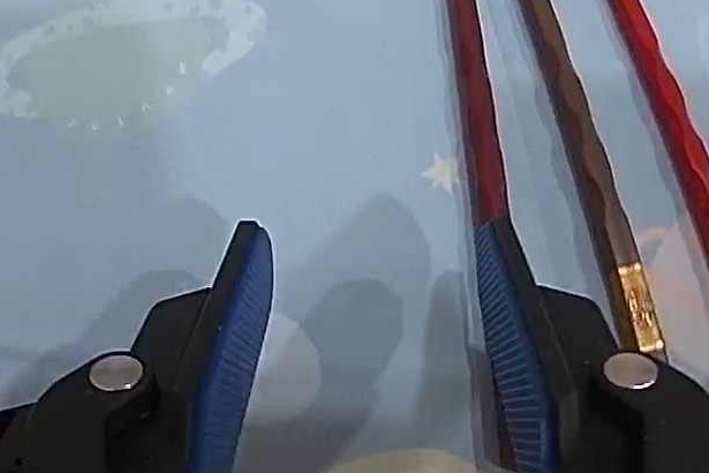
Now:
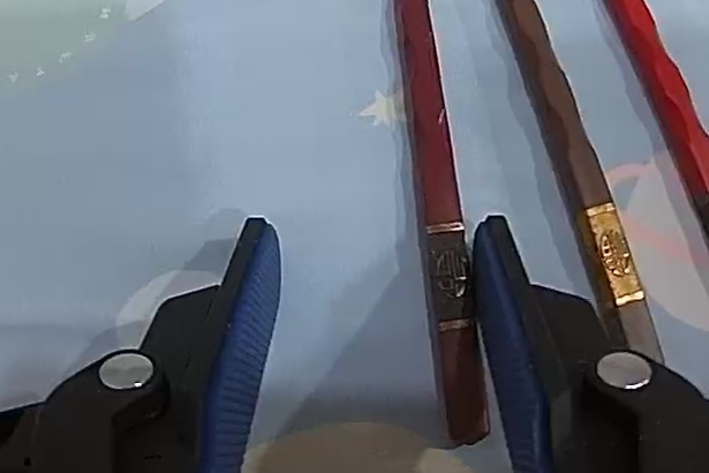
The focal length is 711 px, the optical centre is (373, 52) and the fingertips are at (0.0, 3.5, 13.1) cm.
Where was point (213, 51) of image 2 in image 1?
[283, 112]
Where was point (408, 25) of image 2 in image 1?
[469, 96]
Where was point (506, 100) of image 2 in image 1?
[550, 168]
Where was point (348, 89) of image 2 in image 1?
[411, 153]
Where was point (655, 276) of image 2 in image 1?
[674, 328]
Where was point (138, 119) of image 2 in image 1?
[215, 172]
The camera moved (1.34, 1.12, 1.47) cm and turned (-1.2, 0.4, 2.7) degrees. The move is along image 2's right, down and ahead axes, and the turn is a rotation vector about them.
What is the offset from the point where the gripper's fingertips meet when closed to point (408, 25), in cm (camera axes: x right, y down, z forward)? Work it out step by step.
In image 1: (469, 96)
Lens distortion: small
Without the rotation = (469, 96) rotated by (1.2, -0.4, -2.7) degrees = (465, 77)
Parallax in x = 465 − 408 = 57 px
Pixels from centre = 465 − 373 = 92 px
Depth = (focal length × move right − pixels from centre × move ahead) / parallax = (711 × 1.34 − 92 × 1.47) / 57 = (952.74 − 135.24) / 57 = 817.5 / 57 = 14.3 cm
Right of the camera = (x − centre x) × depth / focal length = (408 − 373) × 14.3 / 711 = 0.7 cm
Down from the camera = (y − centre y) × depth / focal length = (25 − 52) × 14.3 / 711 = -0.5 cm
Offset = (right, down, depth) − fingertips = (0.7, -0.5, 14.3) − (0.0, 3.5, 13.1) = (0.7, -4.0, 1.2) cm
Between the fingers? no
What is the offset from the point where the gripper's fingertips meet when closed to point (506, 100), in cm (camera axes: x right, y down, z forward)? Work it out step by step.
In image 1: (550, 168)
Lens distortion: too large to triangulate
Depth ≈ 14.6 cm
Right of the camera = (x − centre x) × depth / focal length = (506 − 373) × 14.6 / 711 = 2.7 cm
Down from the camera = (y − centre y) × depth / focal length = (100 − 52) × 14.6 / 711 = 1.0 cm
Offset = (right, down, depth) − fingertips = (2.7, 1.0, 14.6) − (0.0, 3.5, 13.1) = (2.7, -2.5, 1.5) cm
Between the fingers? no
